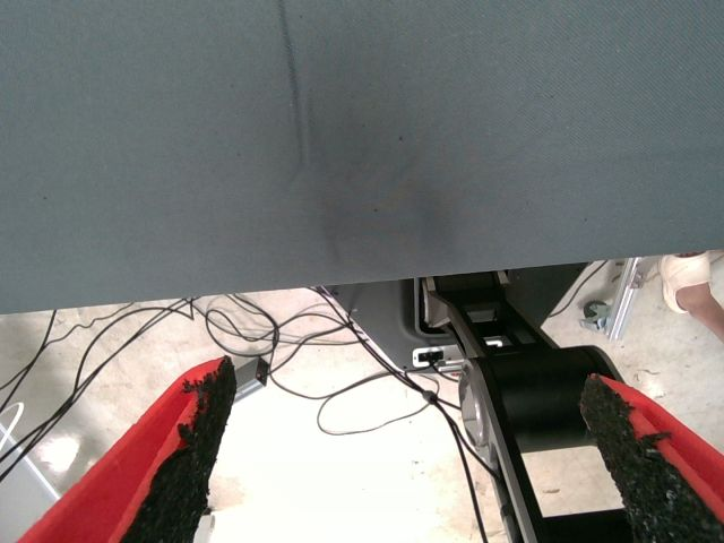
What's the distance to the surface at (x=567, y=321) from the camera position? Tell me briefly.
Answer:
The range from the camera to the surface at (x=567, y=321) is 136.8 centimetres.
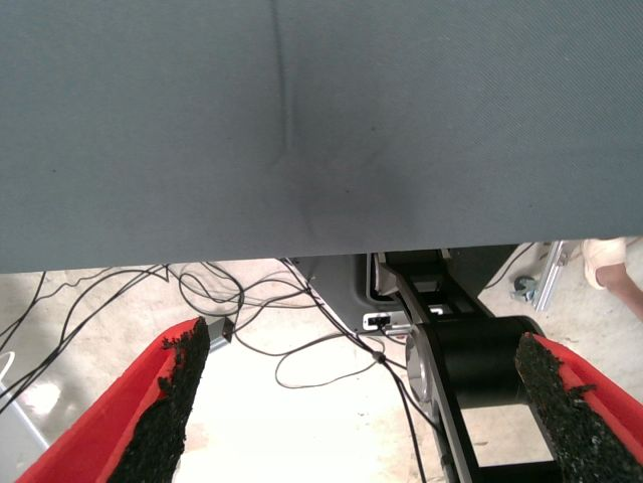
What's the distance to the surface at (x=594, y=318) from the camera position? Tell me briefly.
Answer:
The range from the camera to the surface at (x=594, y=318) is 149.1 centimetres.
